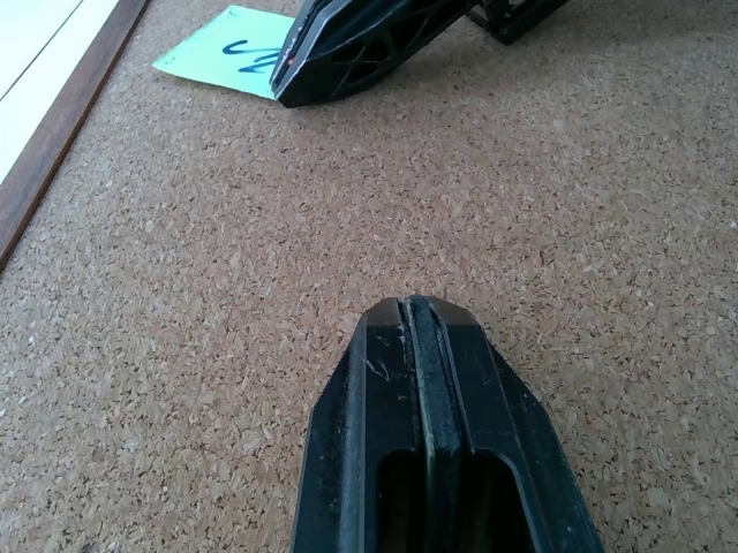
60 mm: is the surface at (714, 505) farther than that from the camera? Yes
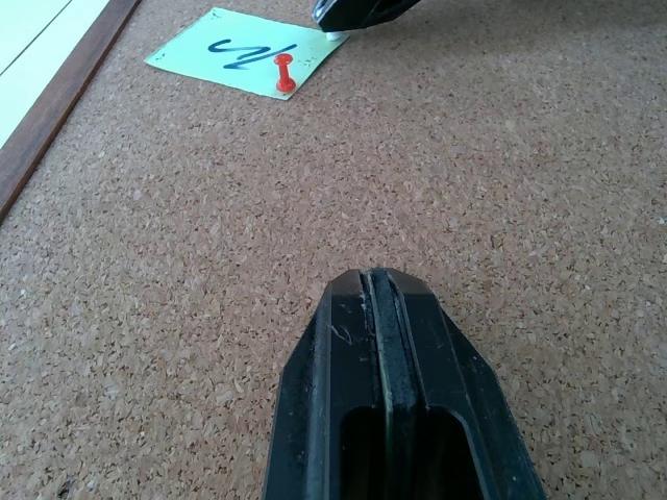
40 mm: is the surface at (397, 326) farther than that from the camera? Yes
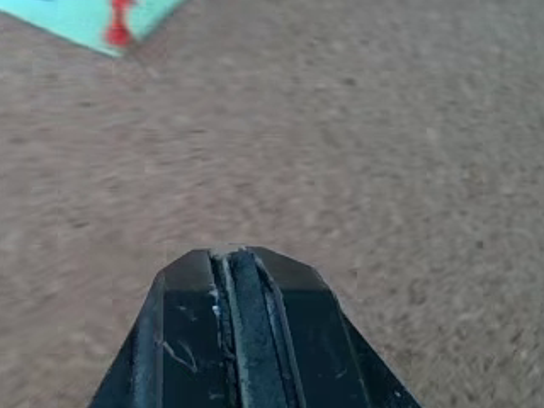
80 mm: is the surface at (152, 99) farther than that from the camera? Yes
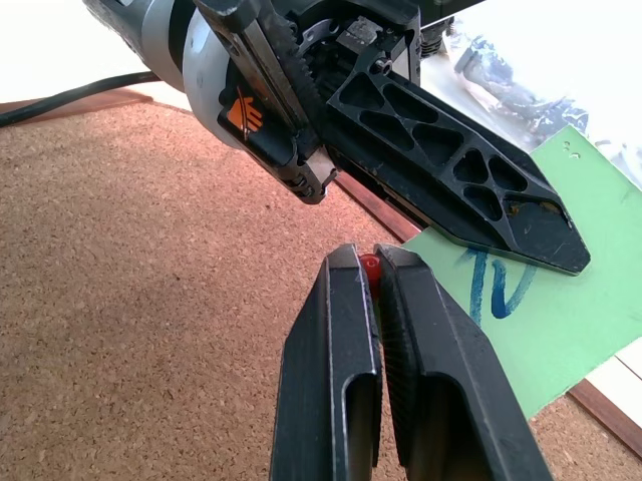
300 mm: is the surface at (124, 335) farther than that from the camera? No
